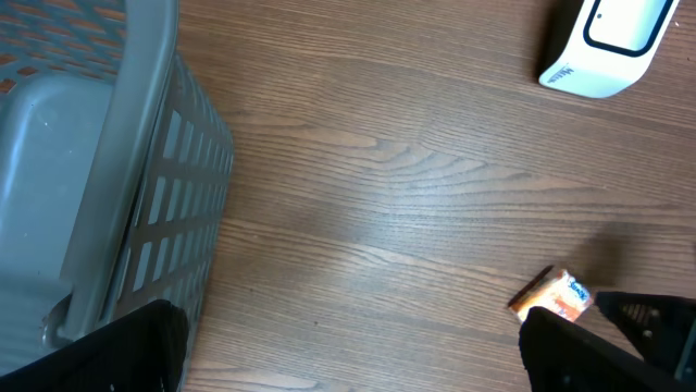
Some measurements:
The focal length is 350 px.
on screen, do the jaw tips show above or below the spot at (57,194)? The jaw tips appear below the spot at (57,194) in the picture.
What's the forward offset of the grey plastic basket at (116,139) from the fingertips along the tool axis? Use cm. The fingertips would come level with the grey plastic basket at (116,139) after a forward move of 4.1 cm.
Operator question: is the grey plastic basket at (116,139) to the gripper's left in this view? Yes.
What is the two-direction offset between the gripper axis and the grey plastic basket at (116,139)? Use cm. To center the grey plastic basket at (116,139) on the tool axis, the gripper moves 7.6 cm left and 3.8 cm up.
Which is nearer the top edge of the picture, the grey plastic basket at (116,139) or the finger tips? The grey plastic basket at (116,139) is nearer the top of the picture than the finger tips.
